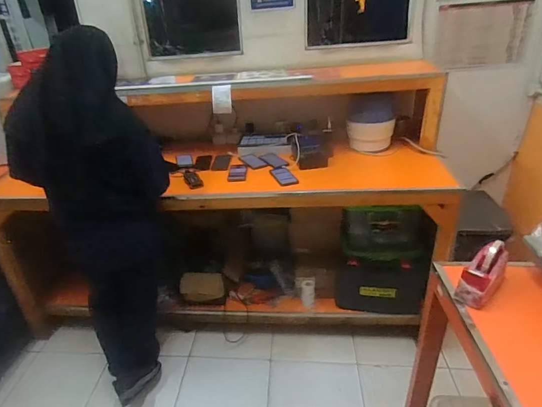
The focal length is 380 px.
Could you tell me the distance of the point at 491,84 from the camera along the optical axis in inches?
77.00

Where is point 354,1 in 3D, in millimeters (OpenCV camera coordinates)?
(406, -988, 1887)

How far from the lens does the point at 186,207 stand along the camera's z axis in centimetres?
158.2

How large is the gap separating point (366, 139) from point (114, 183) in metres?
1.168

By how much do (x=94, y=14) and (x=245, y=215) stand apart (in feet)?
4.303

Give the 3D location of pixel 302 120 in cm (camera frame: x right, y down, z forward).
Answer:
(16.3, -43.6, 200.5)

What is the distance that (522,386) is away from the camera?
2.827ft

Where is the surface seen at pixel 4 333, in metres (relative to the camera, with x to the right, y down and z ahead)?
(-1.355, 0.662, 1.844)

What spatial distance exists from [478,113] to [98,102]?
184.6cm

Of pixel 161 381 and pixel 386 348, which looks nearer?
pixel 161 381

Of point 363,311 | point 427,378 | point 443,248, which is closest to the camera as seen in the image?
point 427,378

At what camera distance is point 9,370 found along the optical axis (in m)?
1.772

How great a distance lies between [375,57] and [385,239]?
0.889 m

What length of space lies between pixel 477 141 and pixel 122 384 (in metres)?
2.134

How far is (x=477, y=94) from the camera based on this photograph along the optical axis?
2.005 m

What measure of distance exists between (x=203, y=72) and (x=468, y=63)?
1352mm

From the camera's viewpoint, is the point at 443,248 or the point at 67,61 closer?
the point at 67,61

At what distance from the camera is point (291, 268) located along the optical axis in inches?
78.20

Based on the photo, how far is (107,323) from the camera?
67.28 inches

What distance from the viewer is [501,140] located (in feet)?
6.659

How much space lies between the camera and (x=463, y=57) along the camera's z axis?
6.398ft

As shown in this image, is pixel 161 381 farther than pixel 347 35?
No

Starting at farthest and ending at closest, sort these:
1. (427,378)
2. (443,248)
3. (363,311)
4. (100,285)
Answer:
(363,311) → (100,285) → (443,248) → (427,378)
